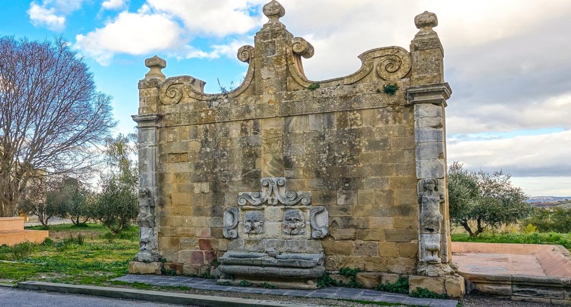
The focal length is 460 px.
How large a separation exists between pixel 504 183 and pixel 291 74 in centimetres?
1415

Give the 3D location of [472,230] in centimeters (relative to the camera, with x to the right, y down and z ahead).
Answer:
(823, 338, 2050)

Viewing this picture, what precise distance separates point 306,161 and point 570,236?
1227cm

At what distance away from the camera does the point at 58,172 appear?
22469 millimetres

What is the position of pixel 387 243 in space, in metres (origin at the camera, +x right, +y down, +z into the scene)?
(1.81, 1.59, 8.28)

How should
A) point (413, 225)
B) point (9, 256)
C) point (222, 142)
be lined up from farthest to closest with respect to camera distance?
point (9, 256) > point (222, 142) > point (413, 225)

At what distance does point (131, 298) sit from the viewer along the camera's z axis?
817cm

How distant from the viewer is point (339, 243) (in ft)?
28.4

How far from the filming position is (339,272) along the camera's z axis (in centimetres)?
859

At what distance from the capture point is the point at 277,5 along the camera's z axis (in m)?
9.55

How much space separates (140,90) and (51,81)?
1448 centimetres

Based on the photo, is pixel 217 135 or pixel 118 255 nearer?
pixel 217 135

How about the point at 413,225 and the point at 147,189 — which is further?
the point at 147,189

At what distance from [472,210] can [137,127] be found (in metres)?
13.4

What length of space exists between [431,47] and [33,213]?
3240 centimetres

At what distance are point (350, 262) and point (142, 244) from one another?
4.58 m

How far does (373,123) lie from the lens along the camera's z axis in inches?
335

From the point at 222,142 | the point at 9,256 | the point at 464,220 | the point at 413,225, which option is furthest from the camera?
the point at 464,220

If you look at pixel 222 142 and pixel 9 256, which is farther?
pixel 9 256

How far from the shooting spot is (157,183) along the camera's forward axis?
10.2 meters

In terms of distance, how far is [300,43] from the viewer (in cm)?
921

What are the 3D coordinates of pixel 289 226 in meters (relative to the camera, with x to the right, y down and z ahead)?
(0.08, 1.40, 8.91)

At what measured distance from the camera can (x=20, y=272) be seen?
10.5 metres
